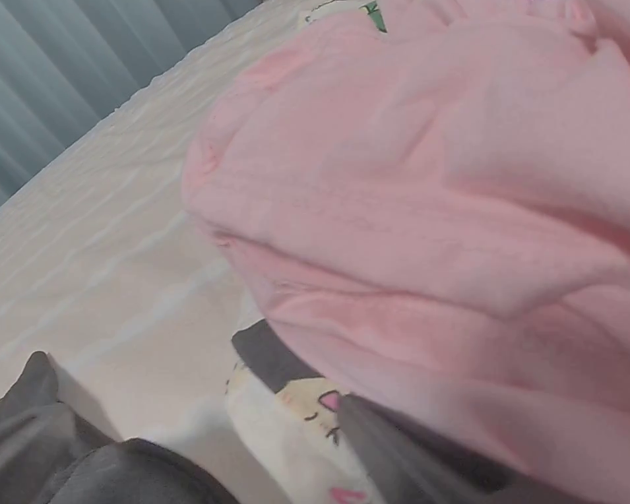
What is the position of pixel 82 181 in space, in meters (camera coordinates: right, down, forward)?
(-0.354, -0.111, 0.436)

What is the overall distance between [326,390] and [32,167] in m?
1.413

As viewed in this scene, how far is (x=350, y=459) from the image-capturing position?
0.082 meters

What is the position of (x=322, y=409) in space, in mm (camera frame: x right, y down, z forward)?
(4, 43, 92)

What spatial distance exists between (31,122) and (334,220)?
1.366 m

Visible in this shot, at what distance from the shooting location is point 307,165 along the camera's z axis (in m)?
0.085

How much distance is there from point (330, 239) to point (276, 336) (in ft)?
0.162

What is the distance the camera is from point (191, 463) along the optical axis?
114mm

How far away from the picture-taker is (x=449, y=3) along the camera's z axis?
0.125m

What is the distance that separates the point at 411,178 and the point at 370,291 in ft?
0.086

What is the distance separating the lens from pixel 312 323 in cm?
9.3

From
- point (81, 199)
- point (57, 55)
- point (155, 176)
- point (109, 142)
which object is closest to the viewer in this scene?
point (155, 176)

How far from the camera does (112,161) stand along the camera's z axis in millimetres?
426

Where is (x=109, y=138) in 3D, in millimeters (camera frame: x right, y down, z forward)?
(-382, -222, 550)

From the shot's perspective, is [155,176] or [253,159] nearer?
[253,159]

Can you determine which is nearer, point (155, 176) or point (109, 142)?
point (155, 176)

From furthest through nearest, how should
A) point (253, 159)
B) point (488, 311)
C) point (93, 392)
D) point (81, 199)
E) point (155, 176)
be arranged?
point (81, 199) > point (155, 176) > point (93, 392) > point (253, 159) > point (488, 311)

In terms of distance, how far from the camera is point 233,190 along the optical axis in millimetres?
95

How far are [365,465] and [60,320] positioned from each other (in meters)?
0.238

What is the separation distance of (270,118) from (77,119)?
1.290m

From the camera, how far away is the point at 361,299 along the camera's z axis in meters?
0.082

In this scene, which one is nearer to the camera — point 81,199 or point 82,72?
point 81,199

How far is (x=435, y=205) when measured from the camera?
0.072 meters
